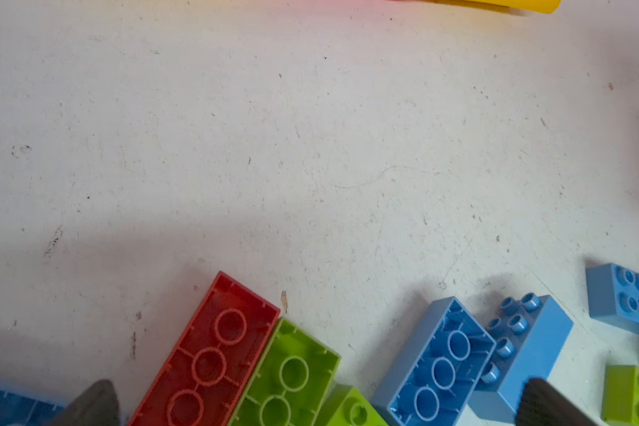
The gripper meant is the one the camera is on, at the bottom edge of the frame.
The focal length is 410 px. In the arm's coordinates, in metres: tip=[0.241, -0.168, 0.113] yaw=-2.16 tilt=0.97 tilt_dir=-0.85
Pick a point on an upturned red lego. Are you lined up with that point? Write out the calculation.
Upturned red lego: at (203, 375)
Spot straight below the gripper: (240, 401)
Offset right in the picture ≈ -0.014 m
Offset up in the picture ≈ 0.009 m
Picture right, in the arm's axes = (cos(yaw), sin(yaw)) = (cos(-2.16), sin(-2.16)) = (-0.556, -0.831)
Picture up, in the arm's axes = (-sin(yaw), cos(yaw)) = (0.831, -0.556)
Move = offset right × picture right + offset up × picture up = -0.014 × (-0.556, -0.831) + 0.009 × (0.831, -0.556) = (0.015, 0.007) m
Goal = tip + move = (0.241, -0.168) + (0.015, 0.007) = (0.256, -0.161) m
Distance to move = √(0.015² + 0.007²) = 0.017 m
Lined up (within 0.02 m)? 0.017 < 0.02, so yes
